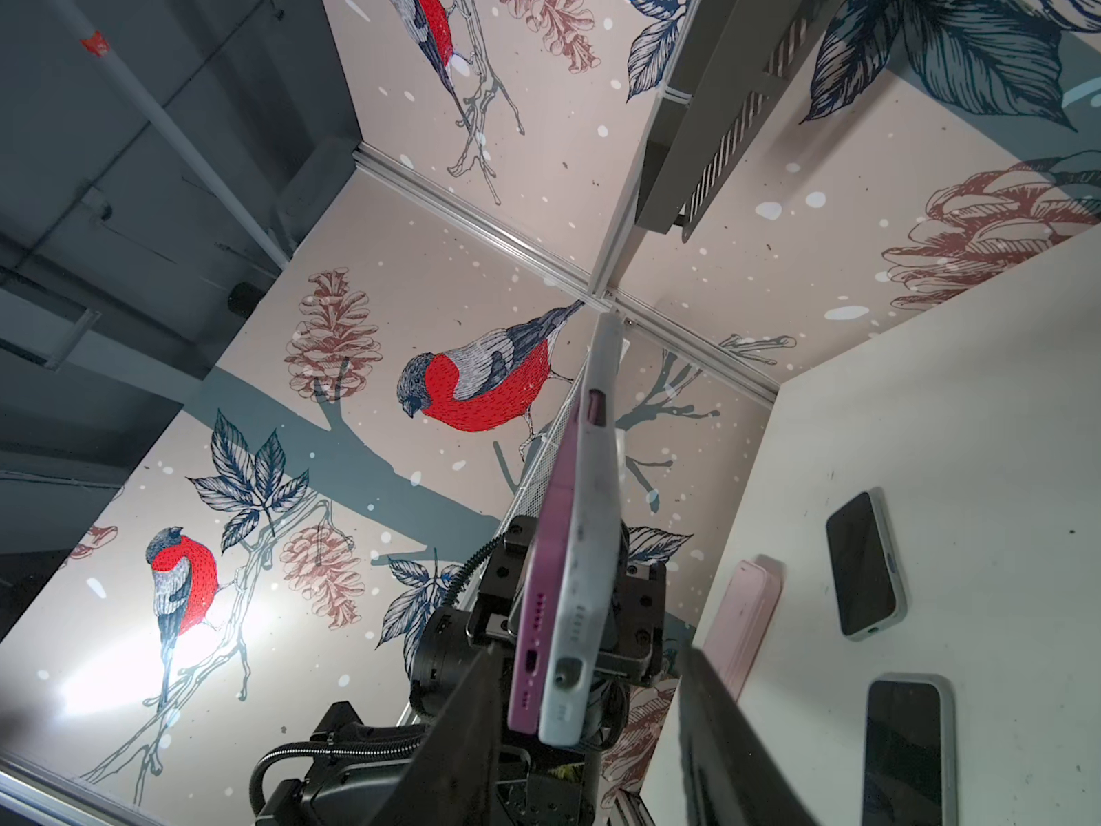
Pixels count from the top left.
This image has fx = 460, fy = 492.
> Using a depth slice that isolates whichever of the dark phone located at (859, 555) and the purple-edged phone located at (557, 509) is nearer, would the slice contain the purple-edged phone located at (557, 509)?
Options: yes | no
yes
> If the dark phone located at (859, 555) were pushed to the right in the image, would it end up nearer the photo's centre?
Options: yes | no
no
> Suppose a radar at the camera lens pinged once. Would the echo off the purple-edged phone located at (557, 509) arrive after the echo off the dark phone located at (859, 555)?
Options: yes | no
no
> If the phone case located at (735, 634) slid sideways at a constant speed, which way, left or right, would get it out of the photo sooner?
Options: right | left
right
> Suppose two grippers wait at opposite side edges of the image. Which one, left or right, has the shorter reach to the phone case located at (735, 634)?
Options: right | left
right
> Is it true or false that the purple-edged phone located at (557, 509) lies on the side of the dark phone located at (859, 555) opposite the right?
Options: true | false
true
